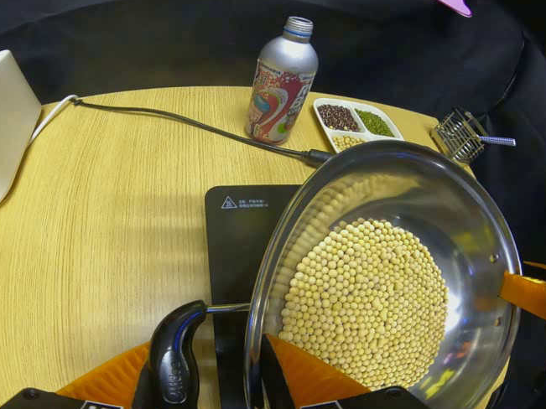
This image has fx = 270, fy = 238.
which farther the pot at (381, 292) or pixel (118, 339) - The pot at (381, 292)
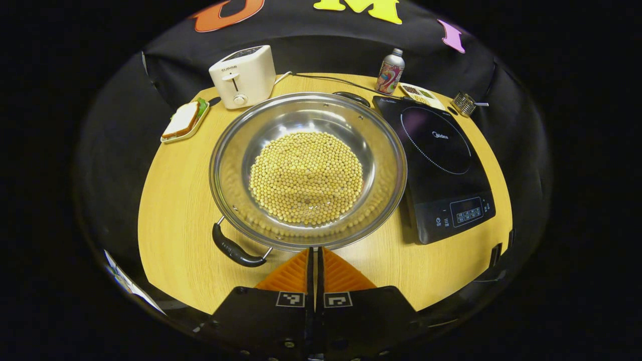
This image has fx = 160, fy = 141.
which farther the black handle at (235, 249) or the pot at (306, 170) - The pot
